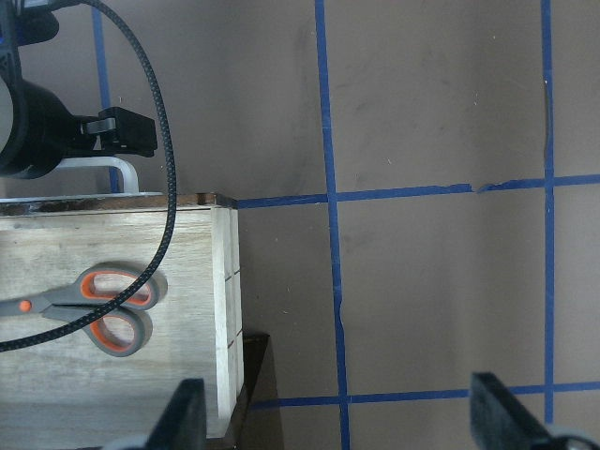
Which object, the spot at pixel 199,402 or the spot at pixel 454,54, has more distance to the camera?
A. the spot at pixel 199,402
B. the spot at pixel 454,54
B.
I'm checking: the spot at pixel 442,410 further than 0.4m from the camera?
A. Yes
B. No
A.
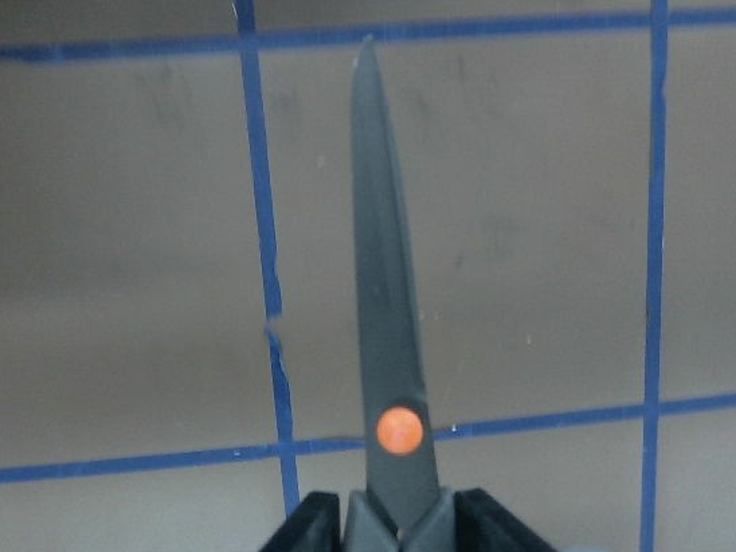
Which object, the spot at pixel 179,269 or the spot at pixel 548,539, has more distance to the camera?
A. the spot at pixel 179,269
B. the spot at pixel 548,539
B.
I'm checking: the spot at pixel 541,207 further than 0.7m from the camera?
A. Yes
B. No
B.
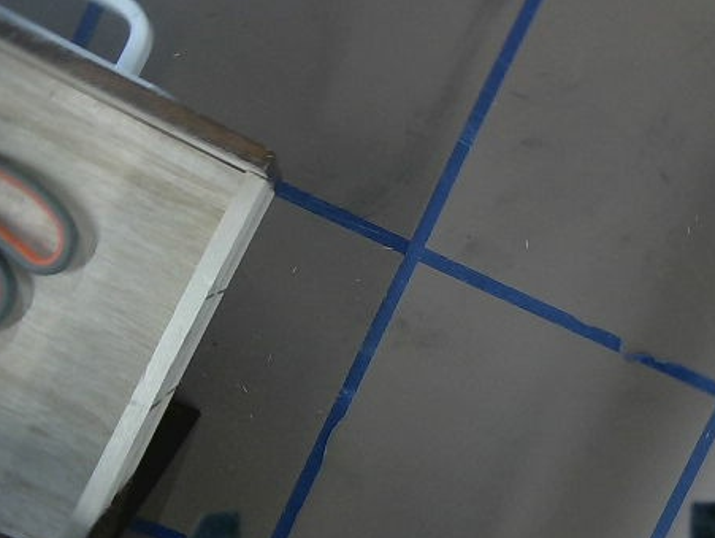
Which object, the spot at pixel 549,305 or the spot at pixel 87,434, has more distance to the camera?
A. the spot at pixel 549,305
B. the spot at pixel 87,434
A.
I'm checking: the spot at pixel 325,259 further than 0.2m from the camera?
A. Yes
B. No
A.
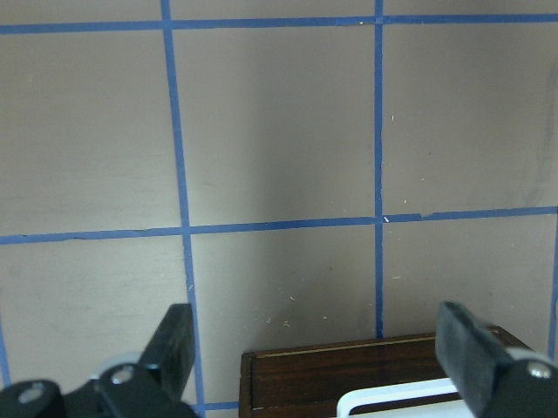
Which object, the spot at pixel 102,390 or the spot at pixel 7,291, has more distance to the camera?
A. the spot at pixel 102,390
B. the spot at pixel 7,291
B.
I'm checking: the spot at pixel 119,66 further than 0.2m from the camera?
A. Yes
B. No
A.
